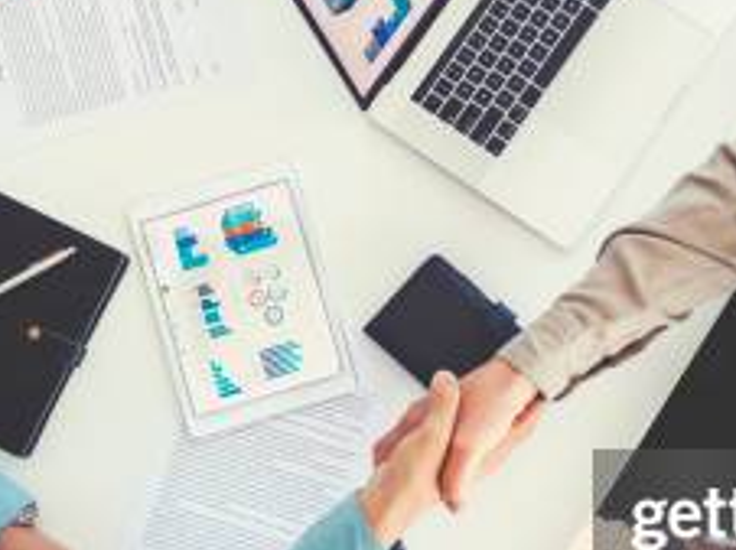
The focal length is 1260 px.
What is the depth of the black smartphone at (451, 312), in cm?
114.8
